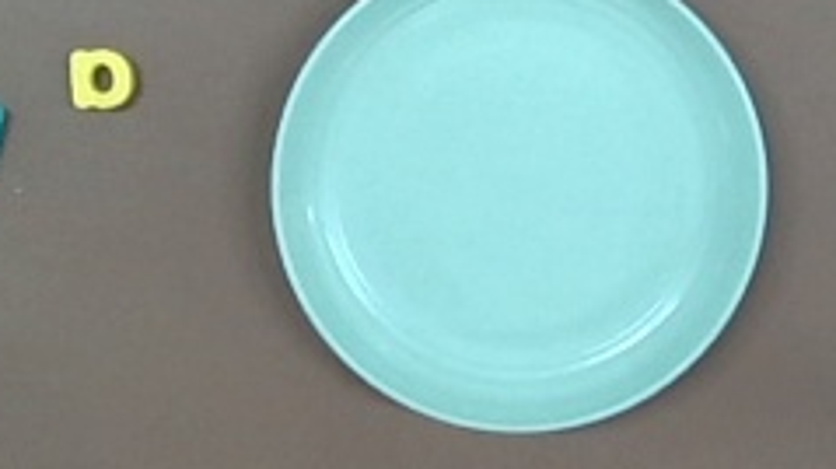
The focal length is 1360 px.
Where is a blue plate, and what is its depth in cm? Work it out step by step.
Pixel: (519, 148)
Endpoints: (274, 189), (764, 189)
Size in the image = 764 - 274 = 490 px
Physical size ≈ 19.7 cm
Distance from the camera = focal length × physical size / size in the image = 1360 × 19.7 / 490 = 54.7 cm
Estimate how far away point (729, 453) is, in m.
0.585
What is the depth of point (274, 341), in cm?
58.3
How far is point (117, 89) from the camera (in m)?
0.562
